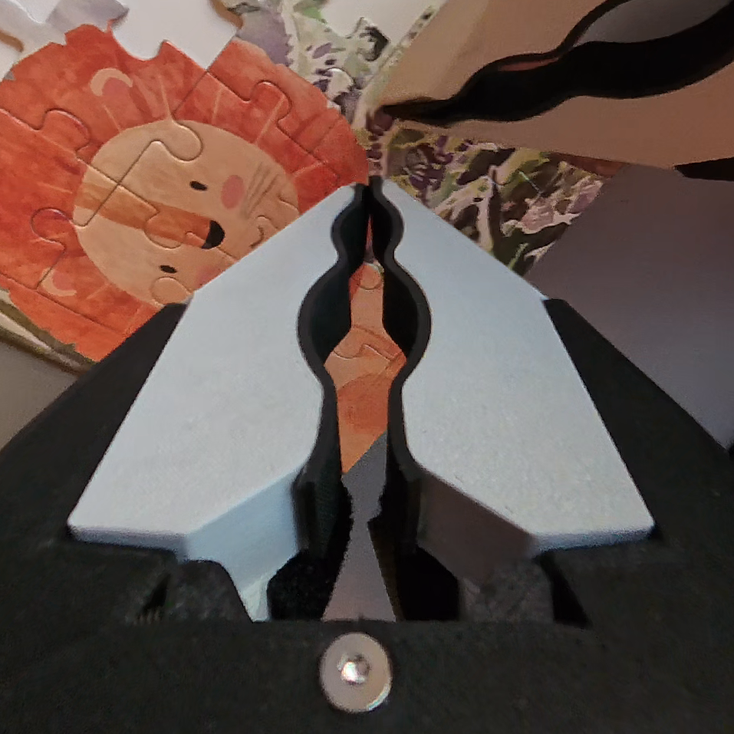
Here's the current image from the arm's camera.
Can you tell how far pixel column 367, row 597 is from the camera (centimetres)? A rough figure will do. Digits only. 25
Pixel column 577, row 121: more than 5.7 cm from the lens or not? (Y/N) Y
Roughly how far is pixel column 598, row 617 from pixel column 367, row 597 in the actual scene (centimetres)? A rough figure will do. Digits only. 20
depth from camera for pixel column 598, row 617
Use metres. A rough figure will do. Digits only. 0.06
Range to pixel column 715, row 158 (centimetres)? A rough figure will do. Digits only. 11
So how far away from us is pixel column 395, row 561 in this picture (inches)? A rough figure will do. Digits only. 9
